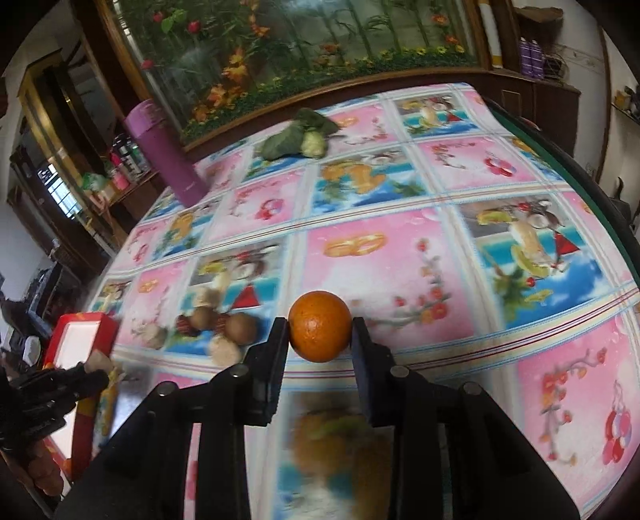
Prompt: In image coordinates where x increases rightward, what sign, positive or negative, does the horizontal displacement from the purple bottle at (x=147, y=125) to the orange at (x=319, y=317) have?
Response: positive

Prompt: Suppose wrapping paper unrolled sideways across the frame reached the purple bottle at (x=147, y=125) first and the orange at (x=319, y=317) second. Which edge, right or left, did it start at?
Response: left

